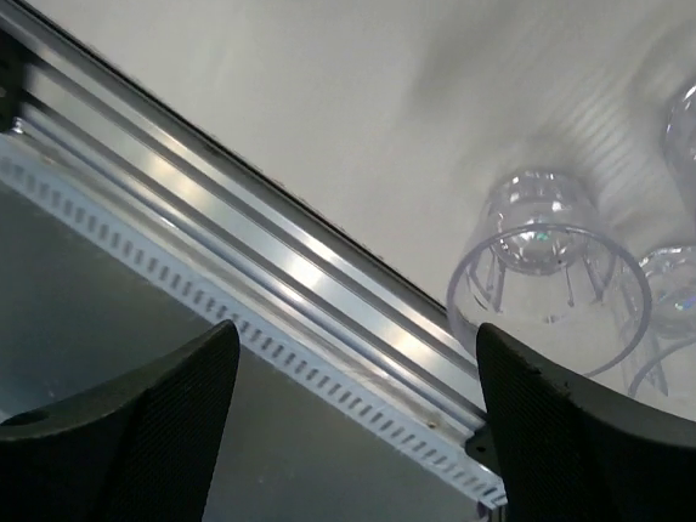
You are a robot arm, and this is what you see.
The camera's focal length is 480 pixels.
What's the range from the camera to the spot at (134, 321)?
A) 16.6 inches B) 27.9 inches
A
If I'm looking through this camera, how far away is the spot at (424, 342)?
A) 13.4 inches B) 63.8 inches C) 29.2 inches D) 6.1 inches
A
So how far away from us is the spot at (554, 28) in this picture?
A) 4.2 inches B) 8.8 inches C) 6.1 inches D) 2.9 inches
B
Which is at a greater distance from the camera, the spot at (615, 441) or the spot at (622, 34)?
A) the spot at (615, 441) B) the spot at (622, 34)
B
